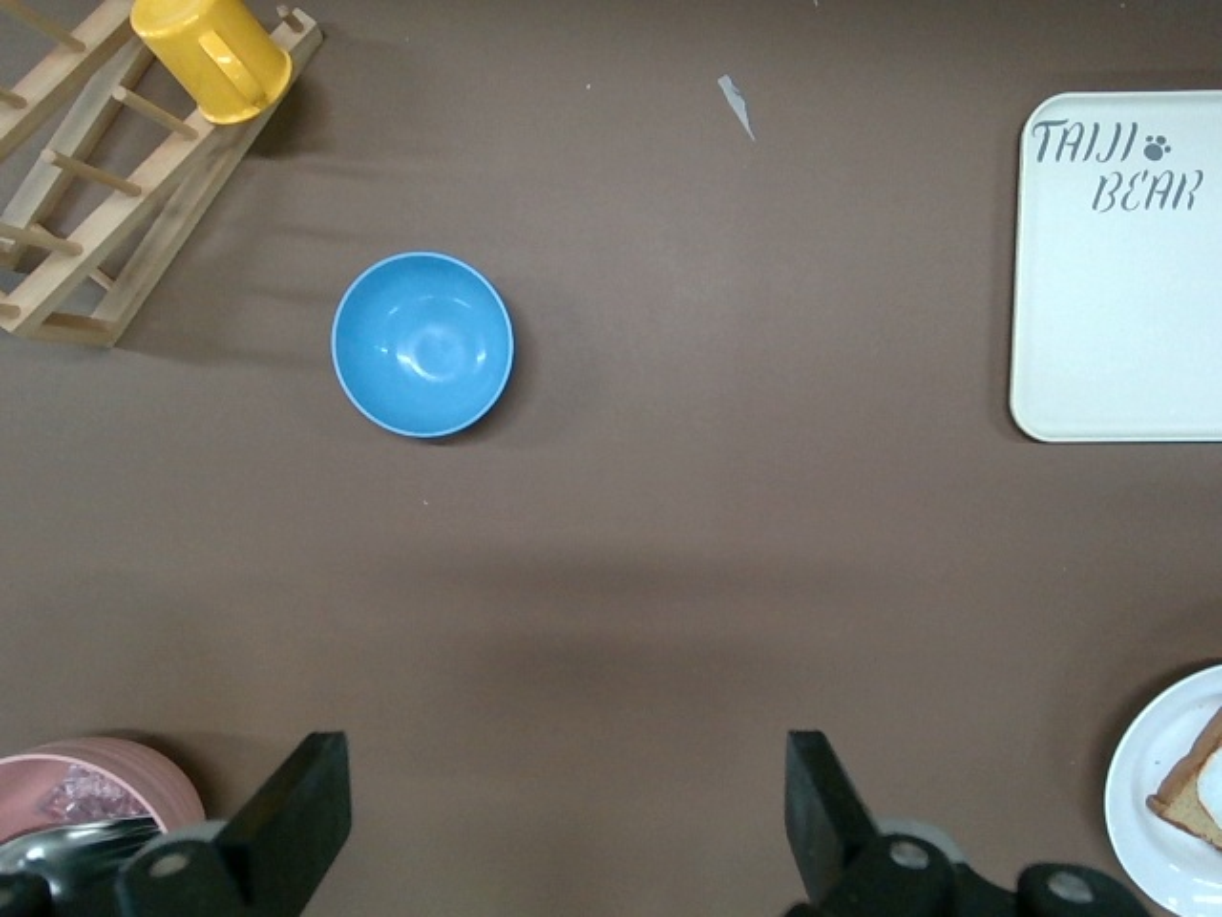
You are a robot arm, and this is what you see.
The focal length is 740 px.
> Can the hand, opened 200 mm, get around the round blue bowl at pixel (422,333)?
Yes
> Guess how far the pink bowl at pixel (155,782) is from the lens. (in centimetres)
Its depth is about 56.8 cm.
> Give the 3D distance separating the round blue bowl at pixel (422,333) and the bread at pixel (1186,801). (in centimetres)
71.3 cm or so.
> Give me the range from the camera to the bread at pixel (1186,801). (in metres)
Roughly 0.588 m.
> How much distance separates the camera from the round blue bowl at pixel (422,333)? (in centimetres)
It's roughly 57.8 cm from the lens.
